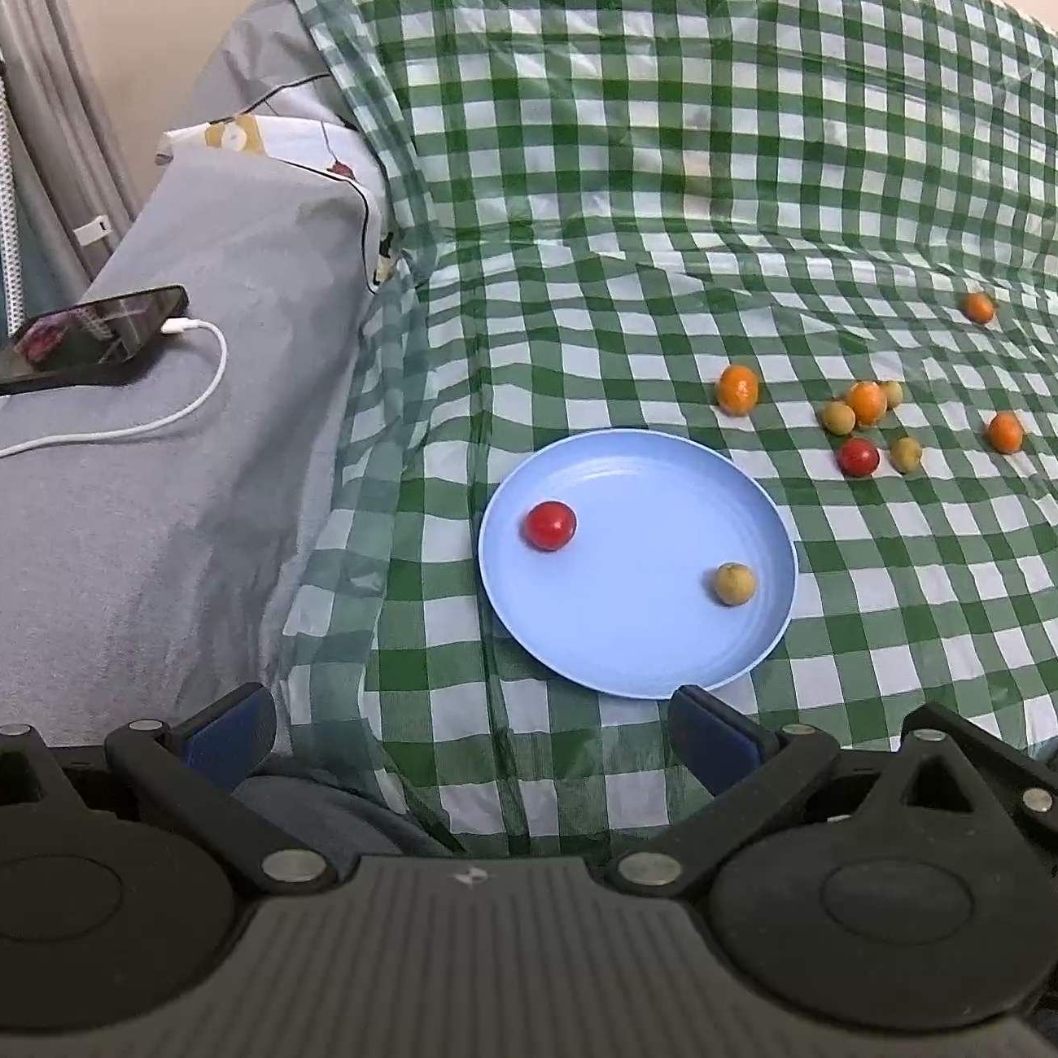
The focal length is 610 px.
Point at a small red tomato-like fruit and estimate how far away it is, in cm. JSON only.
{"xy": [551, 525], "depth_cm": 36.7}
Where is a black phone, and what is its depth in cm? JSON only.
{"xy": [85, 342], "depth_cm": 28.5}
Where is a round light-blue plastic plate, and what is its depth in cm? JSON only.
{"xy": [656, 649], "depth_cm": 33.2}
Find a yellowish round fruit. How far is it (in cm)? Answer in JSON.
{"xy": [735, 584], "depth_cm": 33.5}
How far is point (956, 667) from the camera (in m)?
0.30
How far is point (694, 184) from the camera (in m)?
0.57
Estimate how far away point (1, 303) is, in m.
0.62
